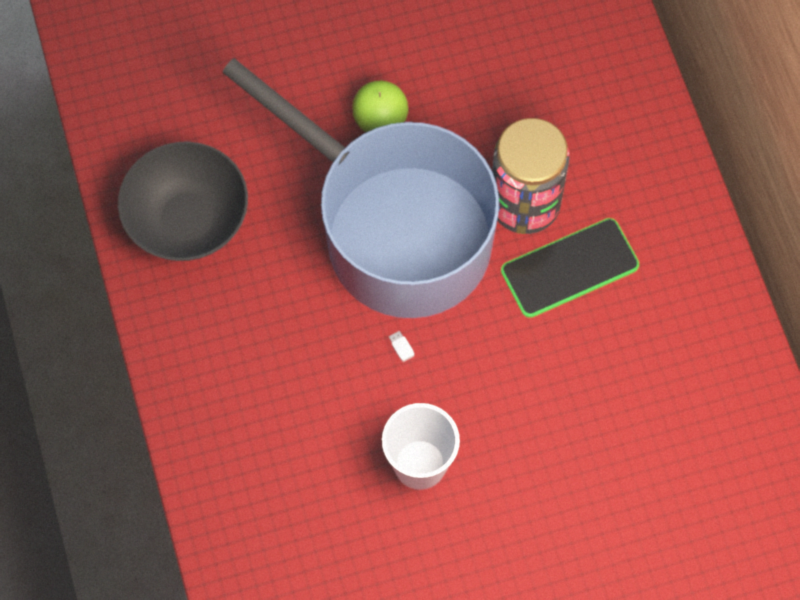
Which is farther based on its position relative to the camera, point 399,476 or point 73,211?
point 73,211

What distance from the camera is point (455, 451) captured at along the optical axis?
2.07 meters

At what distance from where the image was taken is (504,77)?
2.34 m

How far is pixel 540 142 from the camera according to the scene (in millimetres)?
2143

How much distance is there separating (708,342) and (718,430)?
0.11m

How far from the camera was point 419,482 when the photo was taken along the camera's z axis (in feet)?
6.89

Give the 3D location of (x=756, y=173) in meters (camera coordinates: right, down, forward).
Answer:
(0.445, -0.158, 2.386)

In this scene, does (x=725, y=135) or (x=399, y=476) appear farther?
(x=725, y=135)

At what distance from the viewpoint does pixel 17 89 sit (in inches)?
130.87

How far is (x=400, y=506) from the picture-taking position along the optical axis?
2.15m

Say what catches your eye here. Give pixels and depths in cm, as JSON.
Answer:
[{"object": "pot", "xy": [398, 209], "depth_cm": 227.4}, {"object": "phone", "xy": [569, 267], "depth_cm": 224.2}]

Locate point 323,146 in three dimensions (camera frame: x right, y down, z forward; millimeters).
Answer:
(-87, -175, 2180)

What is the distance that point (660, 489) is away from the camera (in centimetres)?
215.3

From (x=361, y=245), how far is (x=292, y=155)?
14.6 centimetres

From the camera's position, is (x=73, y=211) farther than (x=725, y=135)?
Yes

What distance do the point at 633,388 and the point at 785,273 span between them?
313 millimetres

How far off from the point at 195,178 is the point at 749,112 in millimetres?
682

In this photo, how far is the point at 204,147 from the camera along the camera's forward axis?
2.25 m
